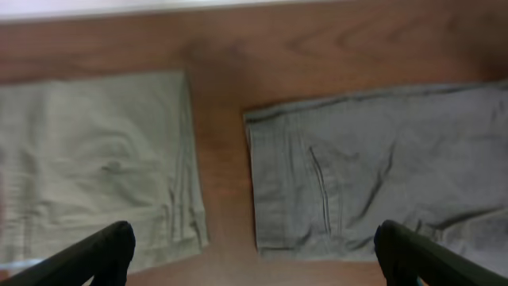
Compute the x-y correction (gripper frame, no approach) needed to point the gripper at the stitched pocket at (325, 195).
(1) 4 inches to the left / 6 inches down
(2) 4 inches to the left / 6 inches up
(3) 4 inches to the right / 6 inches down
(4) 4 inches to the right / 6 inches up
(3)
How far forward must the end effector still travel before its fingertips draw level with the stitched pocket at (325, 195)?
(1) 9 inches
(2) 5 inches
(1)
